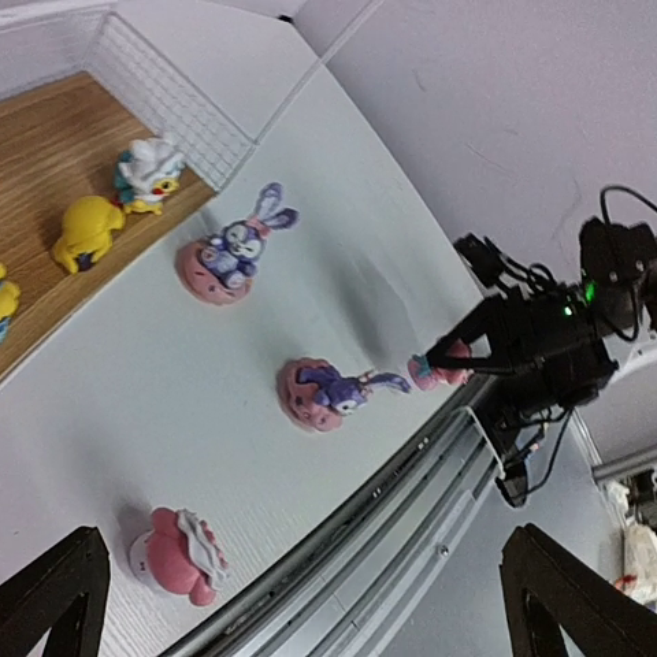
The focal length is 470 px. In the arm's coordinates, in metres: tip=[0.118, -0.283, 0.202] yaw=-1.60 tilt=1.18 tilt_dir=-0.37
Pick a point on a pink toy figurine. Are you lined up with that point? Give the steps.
Pink toy figurine: at (175, 557)
Going straight down, the gripper lands at: (86, 571)
Error right in the picture ≈ 0.035 m
Error up in the picture ≈ 0.014 m
Picture right, in the arm's axes = (cos(yaw), sin(yaw)) = (cos(-1.60), sin(-1.60)) = (-0.029, -1.000)
Picture up, in the arm's axes = (-sin(yaw), cos(yaw)) = (1.000, -0.029)
Move = error right × picture right + error up × picture up = 0.035 × (-0.029, -1.000) + 0.014 × (1.000, -0.029) = (0.013, -0.035) m
Goal = tip + move = (0.118, -0.283) + (0.013, -0.035) = (0.131, -0.318) m
Length of the move = √(0.013² + (-0.035)²) = 0.037 m
Lined up (within 0.02 m)? 0.037 ≥ 0.02, so no
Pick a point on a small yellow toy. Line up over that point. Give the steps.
Small yellow toy: at (91, 218)
Going straight down, the gripper lands at: (86, 571)
Error right in the picture ≈ -0.060 m
Error up in the picture ≈ 0.189 m
Picture right, in the arm's axes = (cos(yaw), sin(yaw)) = (cos(-1.60), sin(-1.60)) = (-0.029, -1.000)
Picture up, in the arm's axes = (-sin(yaw), cos(yaw)) = (1.000, -0.029)
Move = error right × picture right + error up × picture up = -0.060 × (-0.029, -1.000) + 0.189 × (1.000, -0.029) = (0.191, 0.055) m
Goal = tip + move = (0.118, -0.283) + (0.191, 0.055) = (0.309, -0.228) m
Length of the move = √(0.191² + 0.055²) = 0.199 m
Lined up before moving (within 0.02 m)? 0.199 ≥ 0.02, so no
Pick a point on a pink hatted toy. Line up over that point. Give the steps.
Pink hatted toy: at (218, 266)
Going straight down, the gripper lands at: (86, 571)
Error right in the picture ≈ 0.047 m
Error up in the picture ≈ 0.233 m
Picture right, in the arm's axes = (cos(yaw), sin(yaw)) = (cos(-1.60), sin(-1.60)) = (-0.029, -1.000)
Picture up, in the arm's axes = (-sin(yaw), cos(yaw)) = (1.000, -0.029)
Move = error right × picture right + error up × picture up = 0.047 × (-0.029, -1.000) + 0.233 × (1.000, -0.029) = (0.232, -0.054) m
Goal = tip + move = (0.118, -0.283) + (0.232, -0.054) = (0.350, -0.337) m
Length of the move = √(0.232² + (-0.054)²) = 0.238 m
Lined up before moving (within 0.02 m)? 0.238 ≥ 0.02, so no
